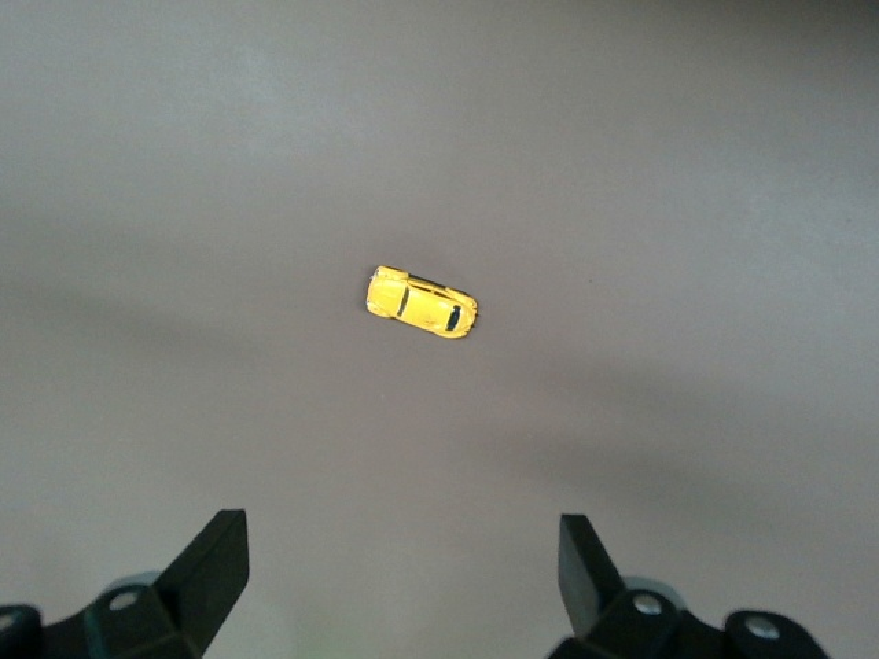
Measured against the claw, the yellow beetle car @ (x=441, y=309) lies right.
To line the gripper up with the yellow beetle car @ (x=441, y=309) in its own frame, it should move 0.5 inches to the right and 1.6 inches up.
